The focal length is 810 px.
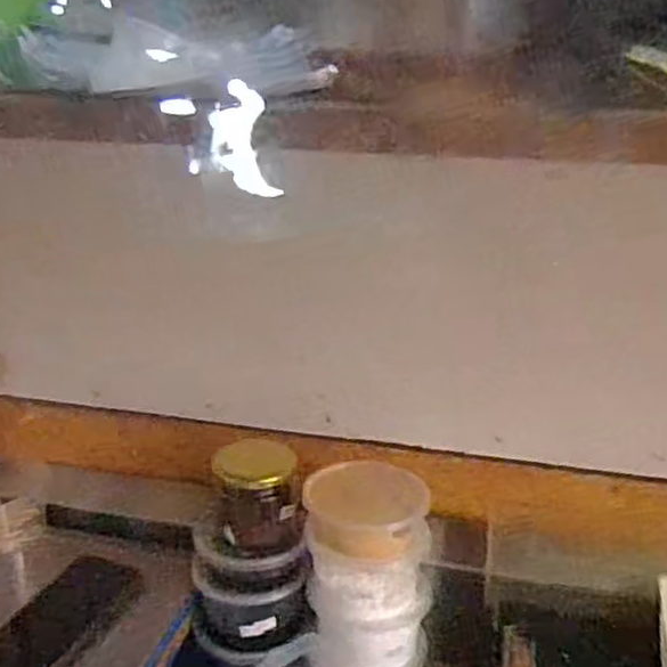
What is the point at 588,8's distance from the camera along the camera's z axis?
387 mm

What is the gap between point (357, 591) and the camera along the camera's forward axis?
736 millimetres

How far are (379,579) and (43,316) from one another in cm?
48.2

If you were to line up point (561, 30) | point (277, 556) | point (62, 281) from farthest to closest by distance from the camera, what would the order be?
point (62, 281)
point (277, 556)
point (561, 30)

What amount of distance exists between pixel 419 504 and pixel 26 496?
1.511 ft

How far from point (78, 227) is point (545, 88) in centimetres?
64.5

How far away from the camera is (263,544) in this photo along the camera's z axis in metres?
0.77

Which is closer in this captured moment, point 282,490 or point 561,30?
point 561,30

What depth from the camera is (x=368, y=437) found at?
2.822 ft

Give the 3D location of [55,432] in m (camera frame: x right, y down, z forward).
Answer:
(-0.326, 0.116, 0.934)

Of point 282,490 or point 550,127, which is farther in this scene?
point 282,490

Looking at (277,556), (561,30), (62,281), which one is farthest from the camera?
(62,281)

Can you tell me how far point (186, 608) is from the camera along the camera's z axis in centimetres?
81.1

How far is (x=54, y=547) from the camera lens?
904 mm

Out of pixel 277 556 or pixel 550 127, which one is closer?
pixel 550 127

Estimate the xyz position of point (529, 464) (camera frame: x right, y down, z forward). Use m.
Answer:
(0.192, 0.129, 0.813)

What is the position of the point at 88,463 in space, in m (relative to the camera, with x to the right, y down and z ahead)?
(-0.286, 0.151, 0.932)

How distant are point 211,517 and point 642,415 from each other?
424 mm

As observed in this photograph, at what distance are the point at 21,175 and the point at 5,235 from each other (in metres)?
0.07

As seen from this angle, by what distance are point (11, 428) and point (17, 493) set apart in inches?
2.94

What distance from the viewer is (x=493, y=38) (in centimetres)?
39.5

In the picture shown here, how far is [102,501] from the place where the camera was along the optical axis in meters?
0.93

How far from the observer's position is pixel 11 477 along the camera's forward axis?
0.92 m
